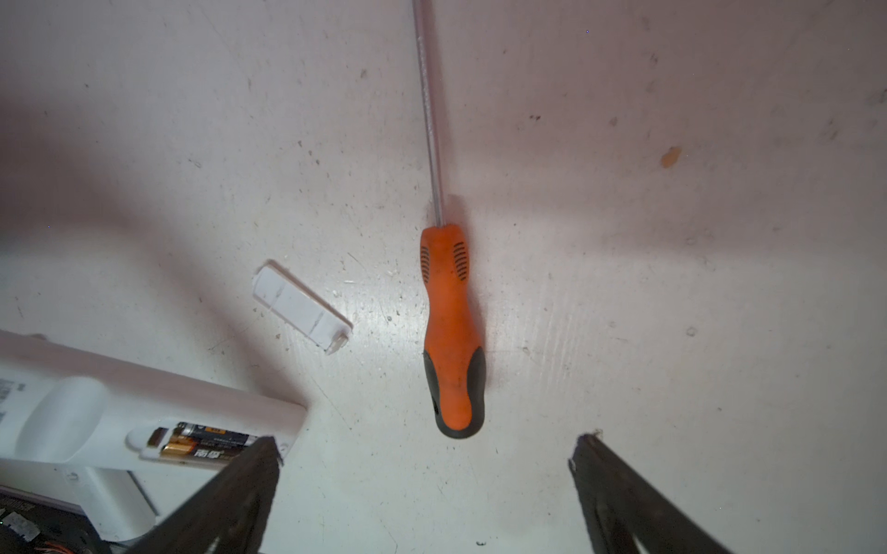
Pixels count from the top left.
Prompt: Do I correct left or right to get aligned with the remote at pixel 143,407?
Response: Confirmed: left.

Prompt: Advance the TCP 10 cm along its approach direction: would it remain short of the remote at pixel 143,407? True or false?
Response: False

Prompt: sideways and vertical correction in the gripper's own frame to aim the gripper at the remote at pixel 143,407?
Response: Move the gripper 13.3 cm to the left and 3.2 cm down.

